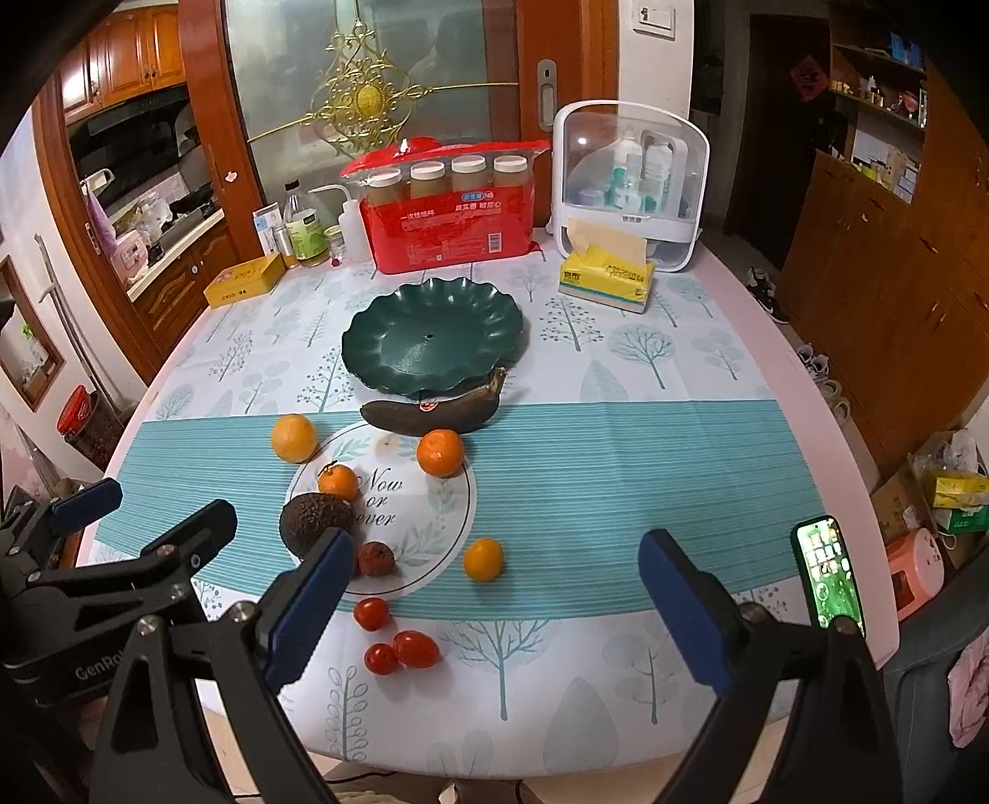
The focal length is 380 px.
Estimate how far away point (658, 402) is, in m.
0.407
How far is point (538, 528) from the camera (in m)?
0.325
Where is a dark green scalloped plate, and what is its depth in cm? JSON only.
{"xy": [434, 336], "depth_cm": 48.8}
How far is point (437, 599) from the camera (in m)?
0.288
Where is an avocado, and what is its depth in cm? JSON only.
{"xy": [307, 514], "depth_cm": 28.2}
